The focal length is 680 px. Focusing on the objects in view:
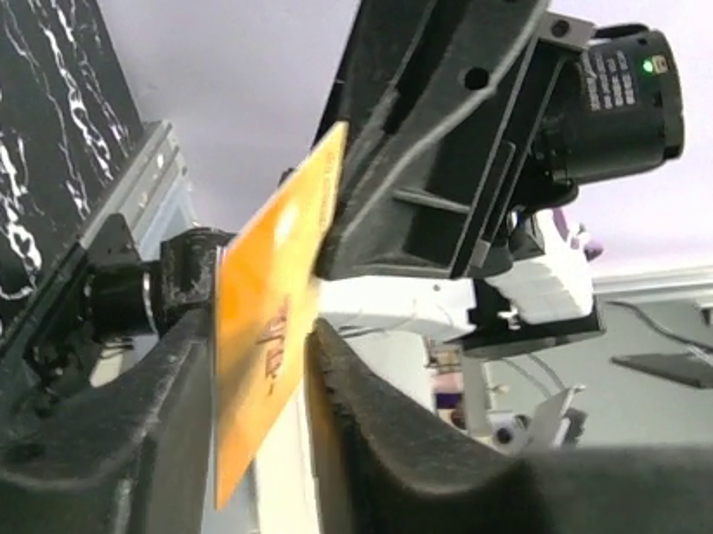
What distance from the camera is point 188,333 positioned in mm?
125

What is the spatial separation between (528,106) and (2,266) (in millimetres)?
364

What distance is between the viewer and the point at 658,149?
279 millimetres

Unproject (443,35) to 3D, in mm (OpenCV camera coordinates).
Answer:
(28, -76, 225)

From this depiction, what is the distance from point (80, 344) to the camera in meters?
0.513

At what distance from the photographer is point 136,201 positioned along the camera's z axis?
66.8 cm

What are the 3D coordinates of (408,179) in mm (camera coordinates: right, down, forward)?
(16, -28, 216)

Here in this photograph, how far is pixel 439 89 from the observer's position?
208 millimetres

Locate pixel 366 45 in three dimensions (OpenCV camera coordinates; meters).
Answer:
(0.003, -0.070, 0.215)

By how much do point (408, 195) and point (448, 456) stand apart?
0.147 m

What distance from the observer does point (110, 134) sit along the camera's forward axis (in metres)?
0.628

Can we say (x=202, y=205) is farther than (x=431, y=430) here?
Yes

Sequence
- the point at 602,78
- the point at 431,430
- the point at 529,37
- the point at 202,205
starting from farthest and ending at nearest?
the point at 202,205 > the point at 602,78 > the point at 529,37 > the point at 431,430

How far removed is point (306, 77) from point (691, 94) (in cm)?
39.5

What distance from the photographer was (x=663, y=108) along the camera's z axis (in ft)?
0.904

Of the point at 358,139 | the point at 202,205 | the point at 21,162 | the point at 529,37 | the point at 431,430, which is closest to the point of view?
the point at 431,430

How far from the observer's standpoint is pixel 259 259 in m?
0.141

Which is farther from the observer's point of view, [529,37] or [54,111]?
[54,111]

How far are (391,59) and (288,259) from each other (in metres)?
0.088

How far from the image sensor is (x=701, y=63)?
28.05 inches

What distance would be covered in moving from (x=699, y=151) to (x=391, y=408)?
0.784 meters

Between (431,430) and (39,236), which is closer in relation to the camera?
(431,430)

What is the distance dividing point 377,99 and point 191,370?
121 millimetres
